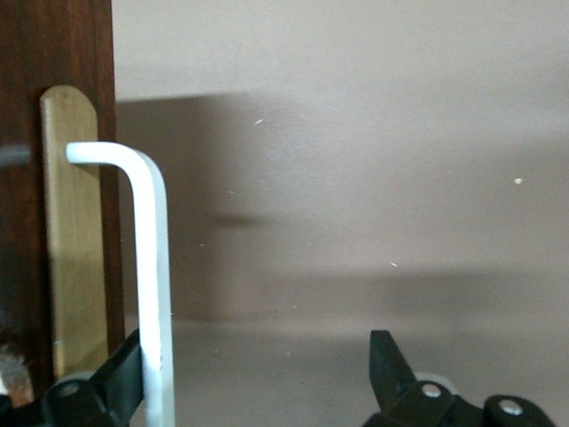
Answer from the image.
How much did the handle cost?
Can't tell from the photo.
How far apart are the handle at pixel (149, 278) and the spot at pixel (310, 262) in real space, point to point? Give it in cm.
15.9
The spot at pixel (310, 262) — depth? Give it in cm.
26.7
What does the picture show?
A white bent handle on a light wooden strip attached to a dark brown panel, beside a plain pale surface, with black gripper fingers at the bottom.
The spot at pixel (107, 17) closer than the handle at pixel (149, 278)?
nope
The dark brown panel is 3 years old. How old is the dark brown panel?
3 years old.
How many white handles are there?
There is one white handle.
